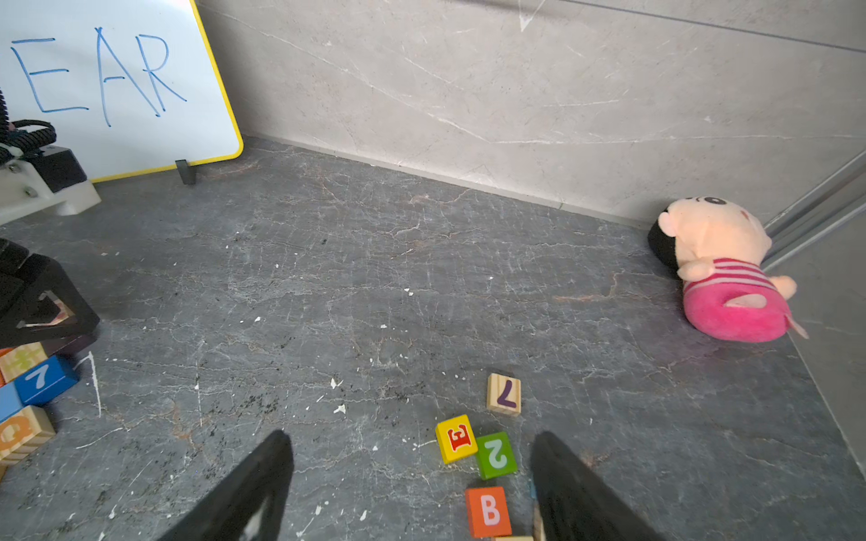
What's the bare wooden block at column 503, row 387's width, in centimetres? 3.3 centimetres
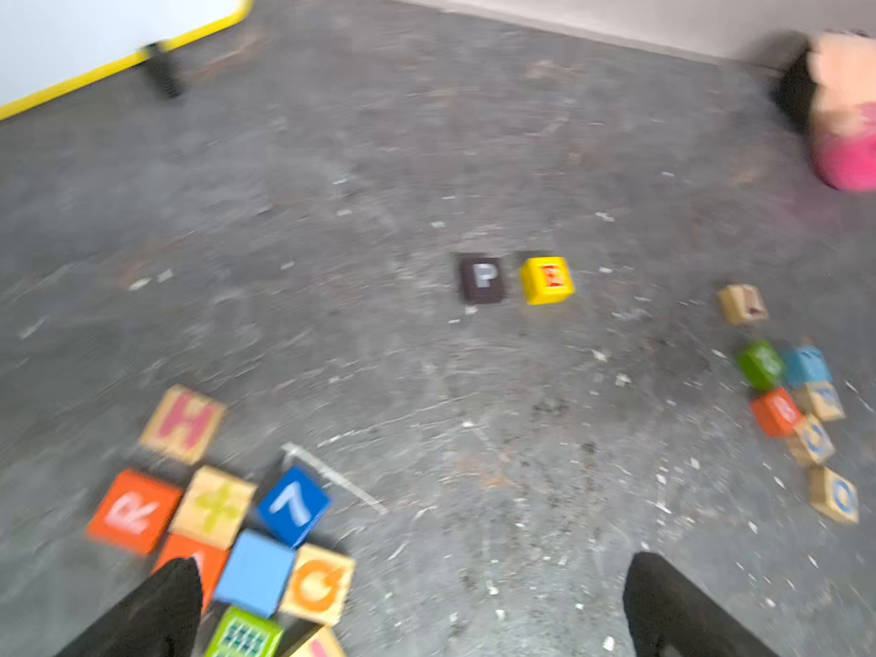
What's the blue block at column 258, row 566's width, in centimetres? 3.1 centimetres
